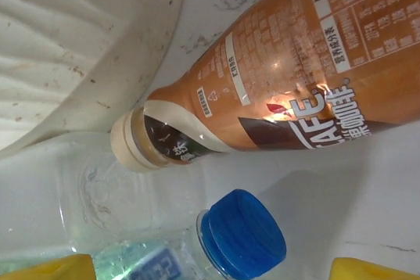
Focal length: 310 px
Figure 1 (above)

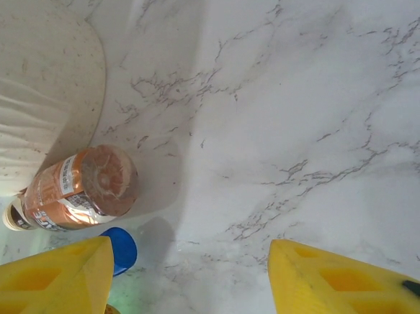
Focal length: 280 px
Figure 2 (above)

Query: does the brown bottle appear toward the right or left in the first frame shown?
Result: right
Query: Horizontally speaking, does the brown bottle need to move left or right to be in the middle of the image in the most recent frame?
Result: right
